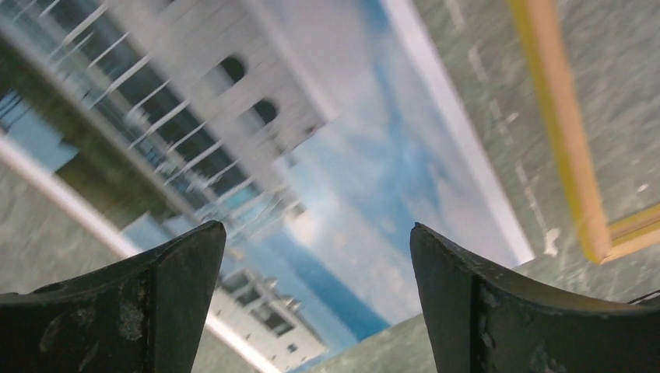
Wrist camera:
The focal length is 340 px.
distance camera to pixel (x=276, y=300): 12.6 inches
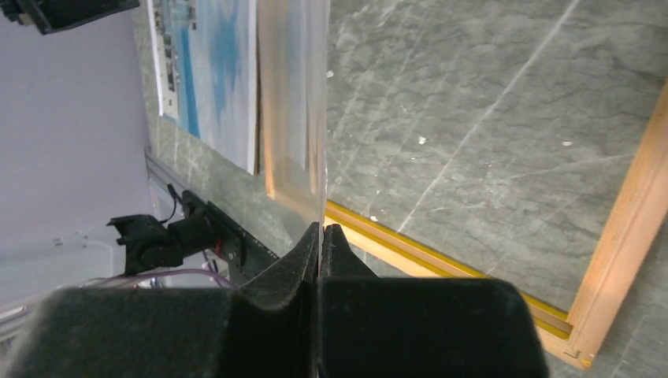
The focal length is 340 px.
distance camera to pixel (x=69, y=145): 25.1 inches
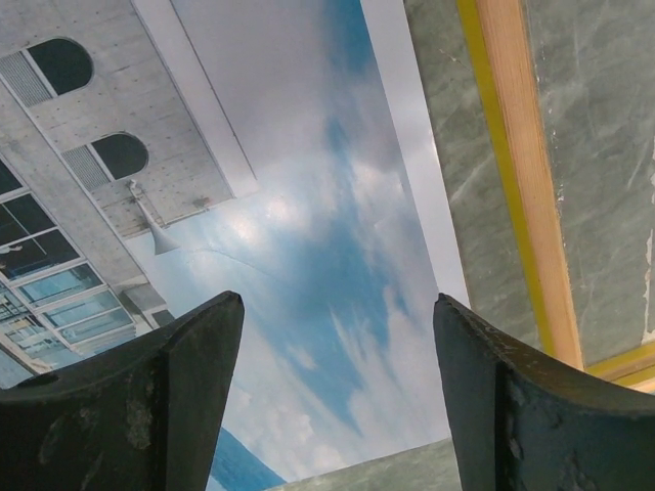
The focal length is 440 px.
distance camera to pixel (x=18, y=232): 7.5 inches
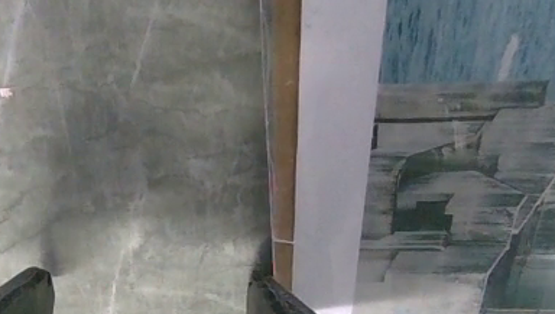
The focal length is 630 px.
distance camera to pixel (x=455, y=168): 5.1 inches
